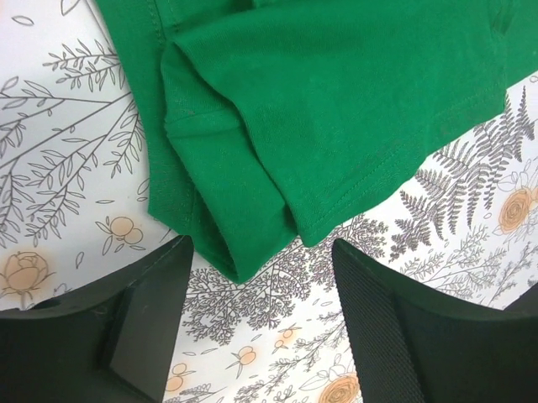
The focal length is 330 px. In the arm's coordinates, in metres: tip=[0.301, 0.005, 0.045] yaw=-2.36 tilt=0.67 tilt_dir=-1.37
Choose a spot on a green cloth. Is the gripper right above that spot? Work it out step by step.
Green cloth: pixel (305, 107)
Where the gripper would land: (252, 236)
Offset right in the image ≈ 0.027 m
Offset up in the image ≈ 0.059 m
Image right, in the arm's axes = (cos(yaw), sin(yaw)) = (cos(-2.36), sin(-2.36)) = (-0.710, -0.704)
Image up, in the arm's axes = (-sin(yaw), cos(yaw)) = (0.704, -0.710)
Move = offset right × image right + offset up × image up = 0.027 × (-0.710, -0.704) + 0.059 × (0.704, -0.710) = (0.022, -0.061) m
Target = tip + move = (0.301, 0.005) + (0.022, -0.061) = (0.323, -0.056) m
Distance to move = √(0.022² + (-0.061)²) = 0.065 m
Lined up (within 0.02 m)? 0.065 ≥ 0.02, so no
